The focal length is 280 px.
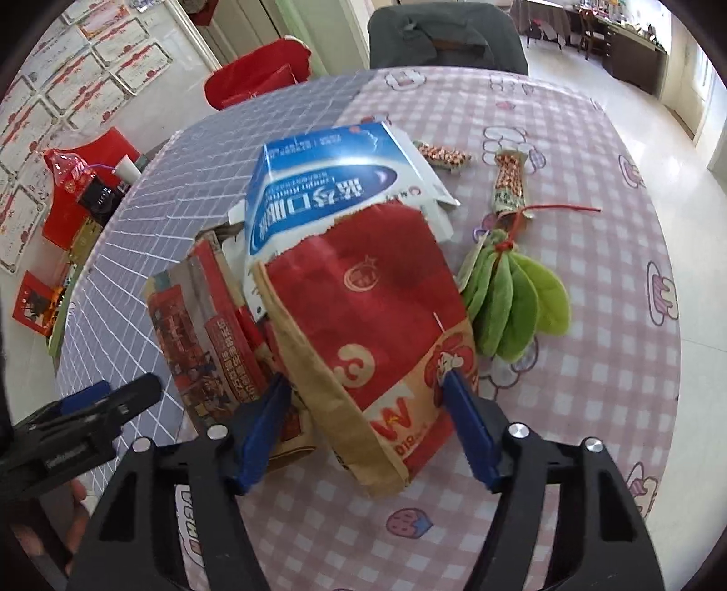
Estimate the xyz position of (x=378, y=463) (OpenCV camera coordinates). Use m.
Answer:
(0.005, 0.061, 0.096)

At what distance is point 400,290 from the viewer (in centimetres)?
11.1

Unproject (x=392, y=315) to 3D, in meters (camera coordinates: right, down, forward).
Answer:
(0.010, 0.004, 0.107)

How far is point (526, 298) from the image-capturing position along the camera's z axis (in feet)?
0.429

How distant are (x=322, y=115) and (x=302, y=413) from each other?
14.57 inches

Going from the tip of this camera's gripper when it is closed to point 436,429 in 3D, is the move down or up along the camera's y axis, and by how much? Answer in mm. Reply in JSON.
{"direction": "down", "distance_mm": 18}

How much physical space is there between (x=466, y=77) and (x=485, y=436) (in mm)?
439

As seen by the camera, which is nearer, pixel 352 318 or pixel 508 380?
pixel 352 318

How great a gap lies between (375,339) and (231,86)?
1.158 meters

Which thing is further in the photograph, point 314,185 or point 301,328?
point 314,185

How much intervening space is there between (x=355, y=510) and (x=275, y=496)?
58 millimetres

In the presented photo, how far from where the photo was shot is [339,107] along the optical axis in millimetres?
323

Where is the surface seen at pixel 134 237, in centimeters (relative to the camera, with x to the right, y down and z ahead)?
(-43.6, -12.6, 37.9)

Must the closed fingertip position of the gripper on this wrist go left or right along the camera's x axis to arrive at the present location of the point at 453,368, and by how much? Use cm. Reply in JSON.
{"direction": "right", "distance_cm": 3.6}

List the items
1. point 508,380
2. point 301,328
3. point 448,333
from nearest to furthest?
point 301,328 < point 448,333 < point 508,380

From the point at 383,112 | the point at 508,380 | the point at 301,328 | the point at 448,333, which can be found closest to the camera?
the point at 301,328

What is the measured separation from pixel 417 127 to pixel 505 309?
0.232 m

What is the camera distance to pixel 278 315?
9.2 centimetres

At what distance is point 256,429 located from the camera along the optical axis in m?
0.077

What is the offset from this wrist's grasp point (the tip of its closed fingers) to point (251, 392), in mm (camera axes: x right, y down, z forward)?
(-74, 20, 33)

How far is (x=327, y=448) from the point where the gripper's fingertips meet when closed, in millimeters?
66

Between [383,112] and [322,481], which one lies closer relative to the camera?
[322,481]

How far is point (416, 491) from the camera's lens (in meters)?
0.134

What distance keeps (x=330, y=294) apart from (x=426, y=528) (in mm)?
145

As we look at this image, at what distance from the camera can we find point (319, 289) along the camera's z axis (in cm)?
9.8

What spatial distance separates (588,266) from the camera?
153 millimetres

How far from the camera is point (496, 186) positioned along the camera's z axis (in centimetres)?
19.4
